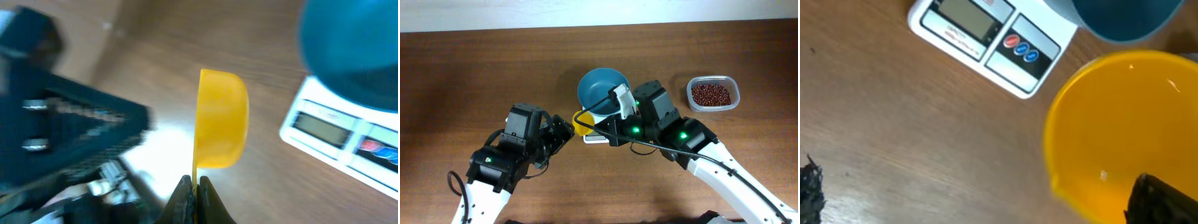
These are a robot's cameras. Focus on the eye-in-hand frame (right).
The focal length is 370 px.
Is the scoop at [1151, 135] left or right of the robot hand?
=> right
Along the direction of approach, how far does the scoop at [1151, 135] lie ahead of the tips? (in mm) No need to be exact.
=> 38mm
